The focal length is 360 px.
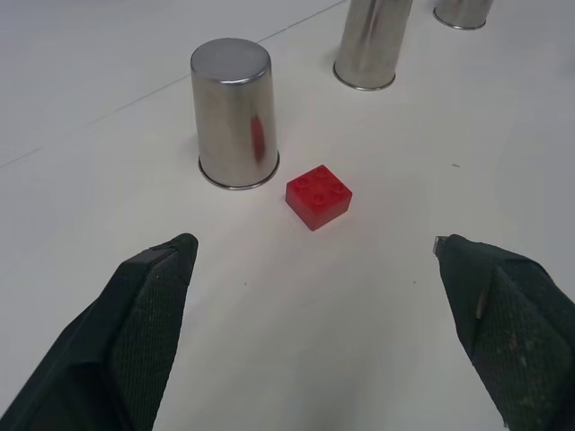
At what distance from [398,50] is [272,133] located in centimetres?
15.5

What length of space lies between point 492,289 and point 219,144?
0.19m

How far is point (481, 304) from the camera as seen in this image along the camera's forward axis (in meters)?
0.08

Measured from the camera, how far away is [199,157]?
270 millimetres

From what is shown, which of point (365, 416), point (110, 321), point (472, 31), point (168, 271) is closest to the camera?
point (110, 321)

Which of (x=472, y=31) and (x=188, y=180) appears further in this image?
(x=472, y=31)

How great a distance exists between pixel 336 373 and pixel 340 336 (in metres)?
0.02

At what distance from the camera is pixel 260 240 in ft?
0.76

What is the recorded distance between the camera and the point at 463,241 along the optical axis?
91 millimetres

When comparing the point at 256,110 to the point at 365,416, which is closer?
the point at 365,416

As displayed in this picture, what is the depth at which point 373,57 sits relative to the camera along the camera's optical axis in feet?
0.99

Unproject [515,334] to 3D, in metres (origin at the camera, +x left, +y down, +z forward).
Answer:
(-0.043, 0.022, 0.066)

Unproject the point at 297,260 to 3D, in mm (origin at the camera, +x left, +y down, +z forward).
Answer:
(-6, 28, 223)

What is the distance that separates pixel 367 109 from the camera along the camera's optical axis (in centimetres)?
30.8

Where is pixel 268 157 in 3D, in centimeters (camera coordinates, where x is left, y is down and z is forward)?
(1.4, -4.2, 25.1)

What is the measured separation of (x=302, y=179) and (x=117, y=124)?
0.544 ft

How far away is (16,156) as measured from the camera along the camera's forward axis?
26.4cm

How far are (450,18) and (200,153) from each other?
0.33 meters

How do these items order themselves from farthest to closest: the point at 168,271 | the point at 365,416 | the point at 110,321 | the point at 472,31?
the point at 472,31 → the point at 365,416 → the point at 168,271 → the point at 110,321

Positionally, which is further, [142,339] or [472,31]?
[472,31]

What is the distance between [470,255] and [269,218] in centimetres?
16.8

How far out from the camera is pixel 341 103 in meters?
0.31

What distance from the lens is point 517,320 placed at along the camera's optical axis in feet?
0.21
